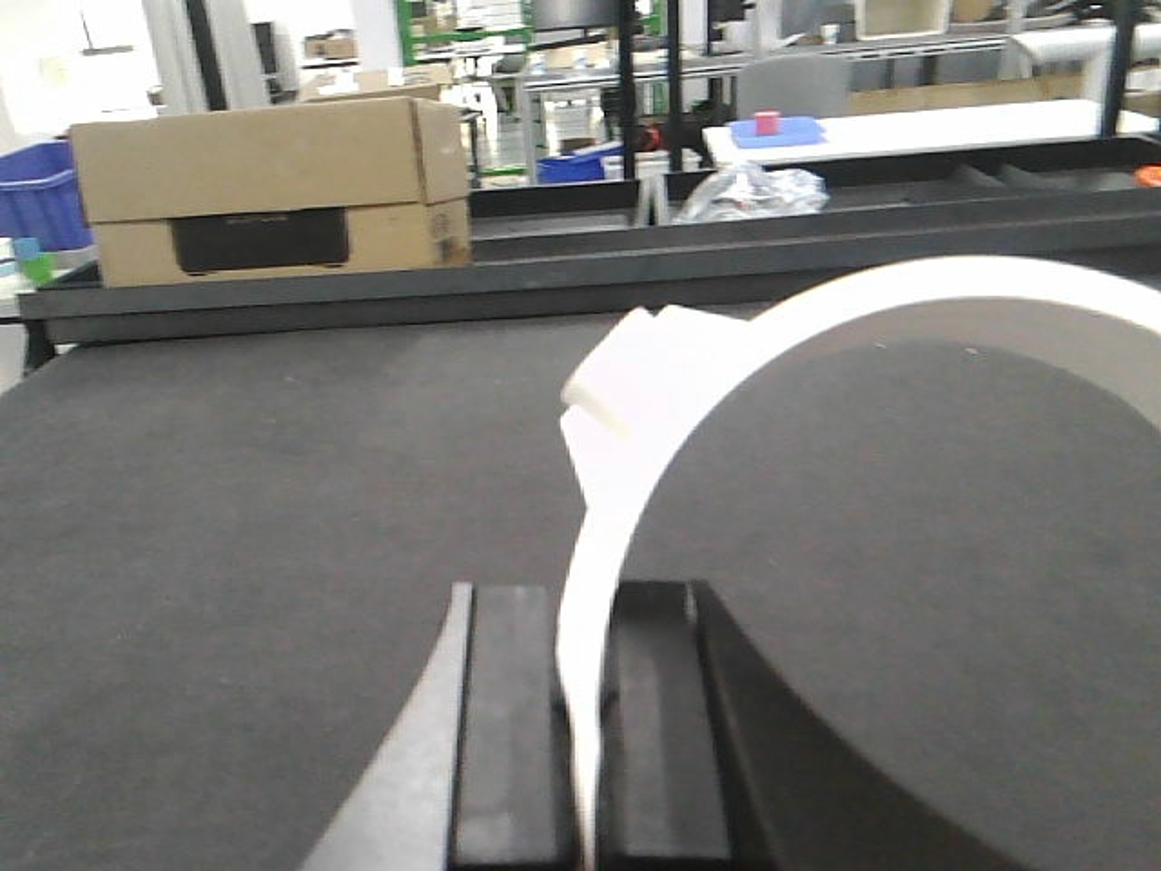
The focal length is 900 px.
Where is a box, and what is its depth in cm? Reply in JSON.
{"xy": [273, 182], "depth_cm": 112.6}
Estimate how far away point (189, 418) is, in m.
0.971
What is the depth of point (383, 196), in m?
1.126
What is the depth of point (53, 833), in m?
0.471
